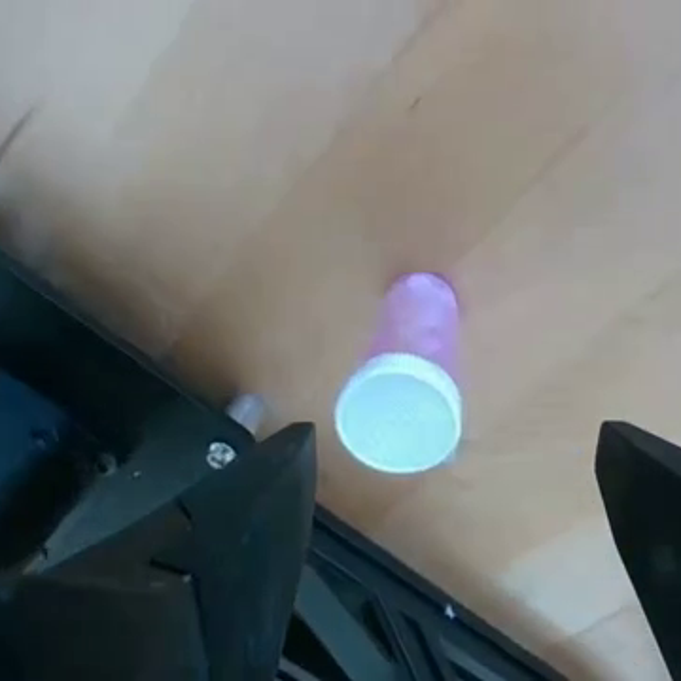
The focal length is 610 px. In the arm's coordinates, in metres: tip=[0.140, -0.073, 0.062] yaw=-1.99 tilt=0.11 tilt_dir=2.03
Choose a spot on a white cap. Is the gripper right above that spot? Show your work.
White cap: at (398, 415)
Where the gripper would land: (453, 394)
Offset right in the image ≈ -0.011 m
Offset up in the image ≈ -0.006 m
Image right, in the arm's axes = (cos(yaw), sin(yaw)) = (cos(-1.99), sin(-1.99)) = (-0.407, -0.913)
Image up, in the arm's axes = (-sin(yaw), cos(yaw)) = (0.913, -0.407)
Move = offset right × image right + offset up × image up = -0.011 × (-0.407, -0.913) + (-0.006) × (0.913, -0.407) = (-0.001, 0.012) m
Goal = tip + move = (0.140, -0.073) + (-0.001, 0.012) = (0.139, -0.061) m
Distance to move = √((-0.001)² + 0.012²) = 0.012 m
Lined up (within 0.02 m)? 0.012 < 0.02, so yes
